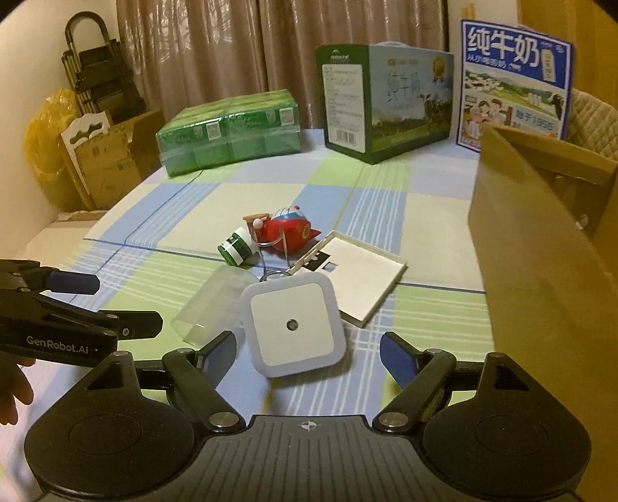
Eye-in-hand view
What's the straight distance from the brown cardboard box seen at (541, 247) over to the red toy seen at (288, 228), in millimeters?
about 212mm
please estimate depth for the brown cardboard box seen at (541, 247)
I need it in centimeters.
about 12.7cm
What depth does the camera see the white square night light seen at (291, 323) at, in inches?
about 7.4in
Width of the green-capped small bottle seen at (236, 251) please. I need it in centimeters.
about 3.5cm
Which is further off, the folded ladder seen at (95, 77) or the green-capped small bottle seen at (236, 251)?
the folded ladder
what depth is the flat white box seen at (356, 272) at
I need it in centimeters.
about 26.9cm
